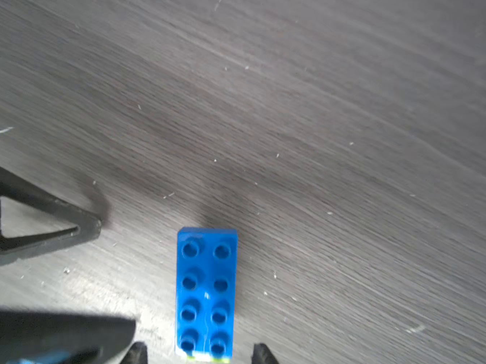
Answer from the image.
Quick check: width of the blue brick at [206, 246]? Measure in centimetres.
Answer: roughly 3.1 centimetres
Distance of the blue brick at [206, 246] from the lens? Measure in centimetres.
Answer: Approximately 12.6 centimetres.
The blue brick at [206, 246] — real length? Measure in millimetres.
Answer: Maybe 66 millimetres.
